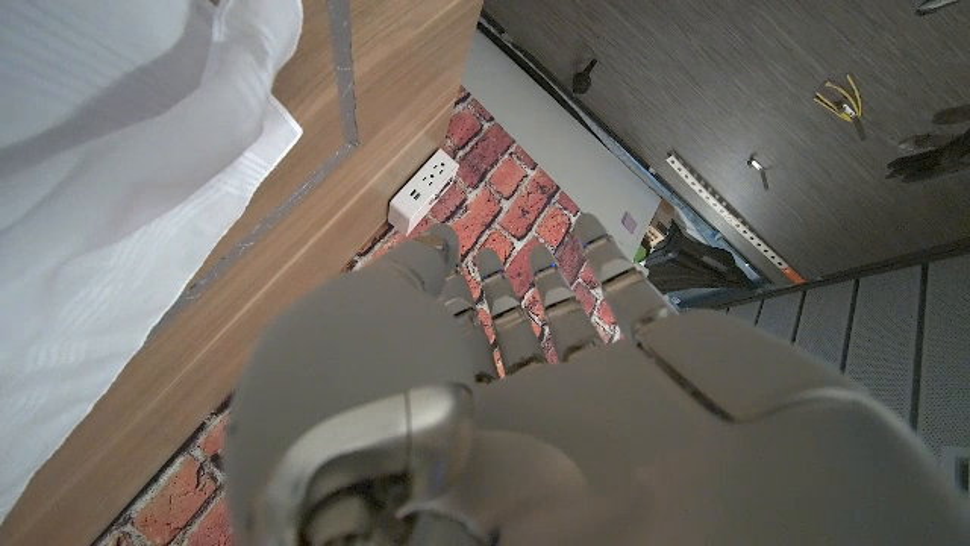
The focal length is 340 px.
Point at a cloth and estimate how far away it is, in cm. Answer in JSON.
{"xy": [106, 182], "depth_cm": 16.5}
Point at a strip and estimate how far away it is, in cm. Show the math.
Pixel: (426, 182)
Edge pixels: (392, 226), (450, 156)
Size in pixels = sqrt((450 - 392)**2 + (226 - 156)**2) = 91 px
True size ~ 15.7 cm
Depth = focal length * true size / size in pixels = 340 * 15.7 / 91 = 58.7 cm
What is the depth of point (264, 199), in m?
0.282
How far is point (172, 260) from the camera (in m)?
0.234
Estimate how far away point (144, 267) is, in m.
0.218
